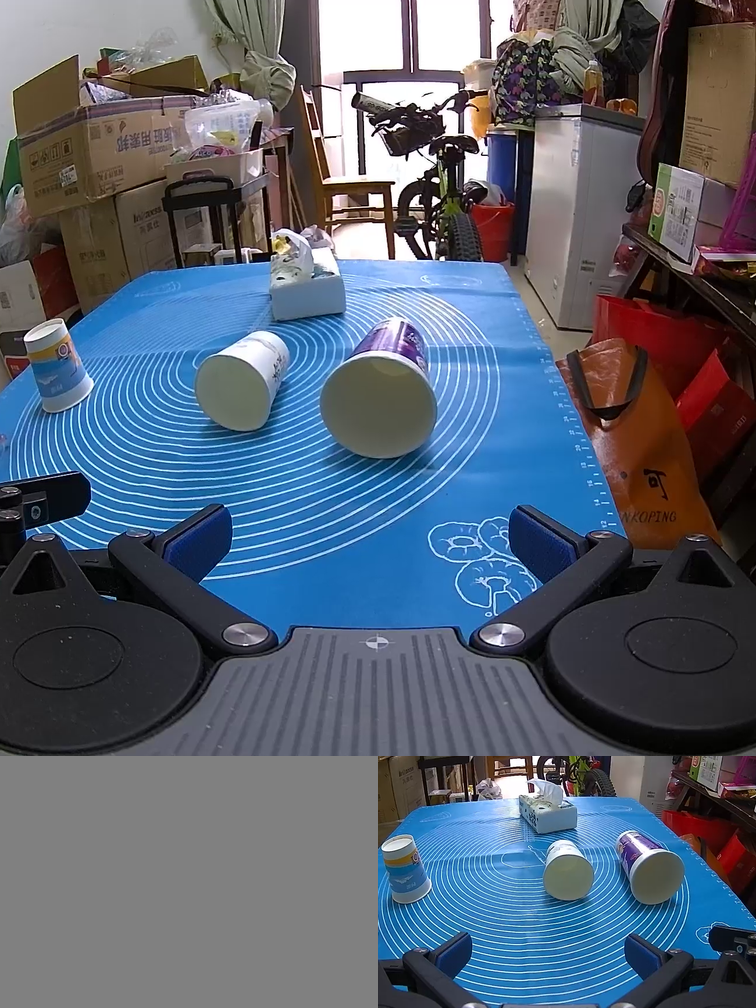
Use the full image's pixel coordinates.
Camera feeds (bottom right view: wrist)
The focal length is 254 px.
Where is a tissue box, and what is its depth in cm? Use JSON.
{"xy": [548, 813], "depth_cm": 48.7}
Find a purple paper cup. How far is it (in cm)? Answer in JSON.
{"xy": [649, 869], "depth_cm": 30.5}
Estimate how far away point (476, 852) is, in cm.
45.0
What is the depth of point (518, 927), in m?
0.299
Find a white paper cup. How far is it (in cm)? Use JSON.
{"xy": [568, 872], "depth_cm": 31.9}
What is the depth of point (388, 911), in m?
0.311
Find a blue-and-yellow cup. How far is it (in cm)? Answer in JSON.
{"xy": [406, 871], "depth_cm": 30.9}
